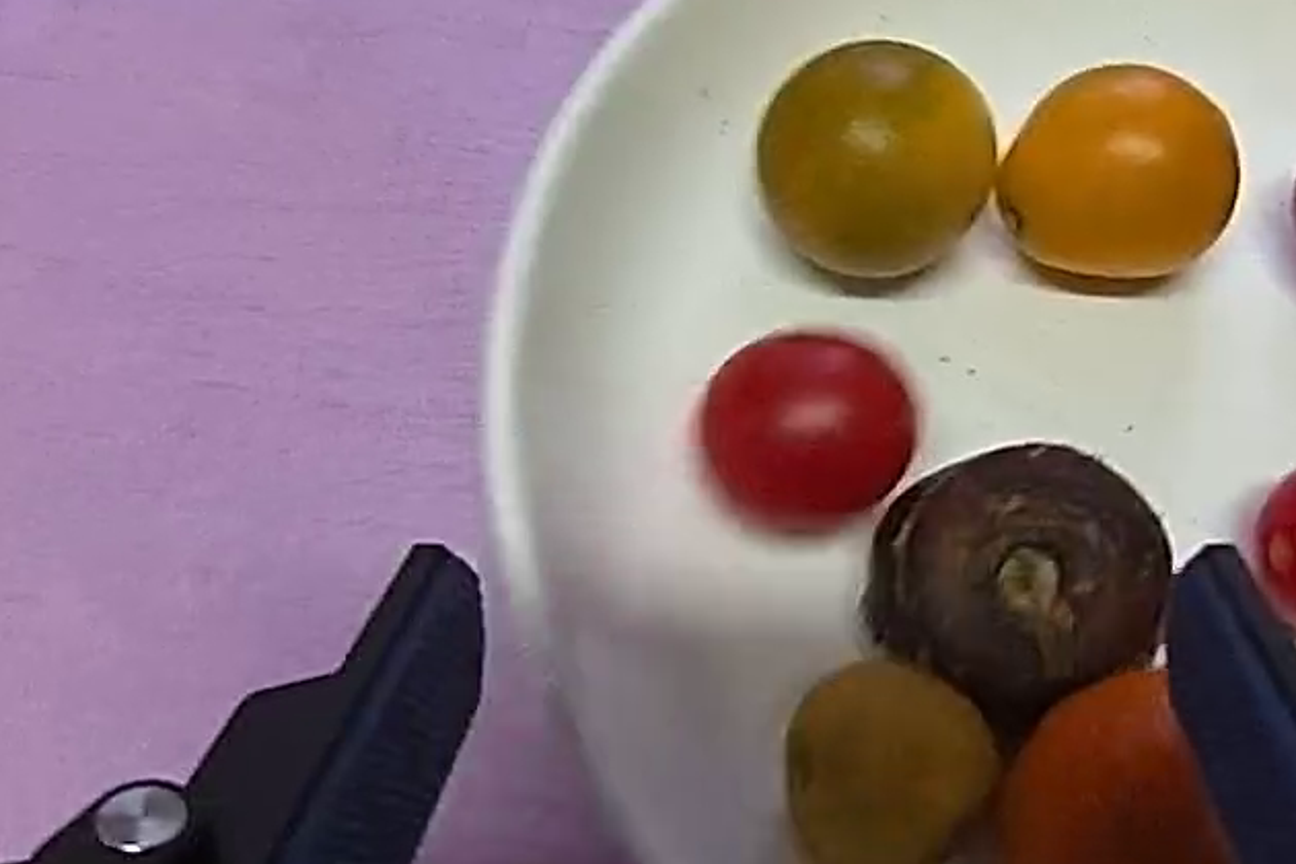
need width of the red cherry tomato located at (811, 426)
Give it in centimeters. Roughly is fine. Digits only. 3
Work out how far the red cherry tomato located at (811, 426) is from the camera's viewpoint. Give it in centimeters. Roughly is fine. Digits only. 17
